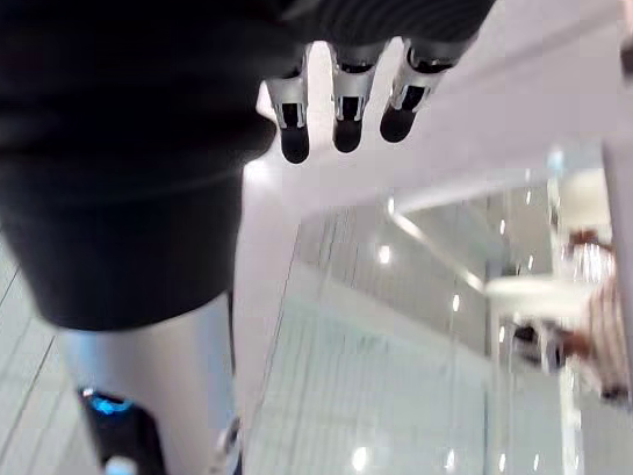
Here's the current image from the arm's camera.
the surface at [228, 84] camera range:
0.07 m
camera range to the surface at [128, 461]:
0.16 m
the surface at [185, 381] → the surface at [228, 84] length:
0.13 m
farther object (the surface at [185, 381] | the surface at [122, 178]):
the surface at [185, 381]
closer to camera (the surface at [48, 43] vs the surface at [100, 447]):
the surface at [48, 43]
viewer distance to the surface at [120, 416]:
0.16 m
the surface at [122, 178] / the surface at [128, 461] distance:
0.14 m
